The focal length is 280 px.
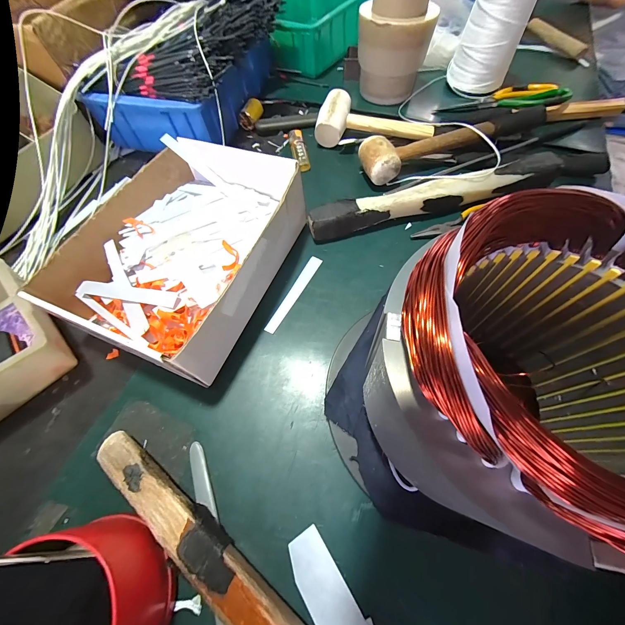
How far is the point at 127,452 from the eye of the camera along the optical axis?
0.231 m

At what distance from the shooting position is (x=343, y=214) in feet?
1.065

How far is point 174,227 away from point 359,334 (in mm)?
231

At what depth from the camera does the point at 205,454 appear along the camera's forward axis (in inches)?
9.71

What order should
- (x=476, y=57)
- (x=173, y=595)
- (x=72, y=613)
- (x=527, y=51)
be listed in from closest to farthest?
(x=72, y=613), (x=173, y=595), (x=476, y=57), (x=527, y=51)

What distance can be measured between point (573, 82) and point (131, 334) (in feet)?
2.725

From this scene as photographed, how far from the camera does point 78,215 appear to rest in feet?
1.314

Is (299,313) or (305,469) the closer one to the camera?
(305,469)

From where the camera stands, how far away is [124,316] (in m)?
0.272

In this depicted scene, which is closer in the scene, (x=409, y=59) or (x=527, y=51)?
(x=409, y=59)

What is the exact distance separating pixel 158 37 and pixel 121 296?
397 mm

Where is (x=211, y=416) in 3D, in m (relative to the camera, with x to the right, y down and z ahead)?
(-0.094, 0.098, 0.261)

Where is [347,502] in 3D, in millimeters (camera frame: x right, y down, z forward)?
(28, 154, 225)

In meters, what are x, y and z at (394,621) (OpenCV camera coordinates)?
(0.056, 0.212, 0.190)

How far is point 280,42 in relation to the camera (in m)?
0.504

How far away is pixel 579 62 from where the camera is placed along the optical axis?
51.9 centimetres

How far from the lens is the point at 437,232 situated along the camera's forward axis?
0.339m

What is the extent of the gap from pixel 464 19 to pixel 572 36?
8.16 inches

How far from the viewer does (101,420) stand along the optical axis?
0.882 ft

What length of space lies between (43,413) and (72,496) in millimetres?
94

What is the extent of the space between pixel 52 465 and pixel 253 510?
0.191 meters

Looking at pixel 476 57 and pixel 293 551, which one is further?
pixel 476 57

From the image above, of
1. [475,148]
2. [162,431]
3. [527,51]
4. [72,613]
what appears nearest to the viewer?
[72,613]
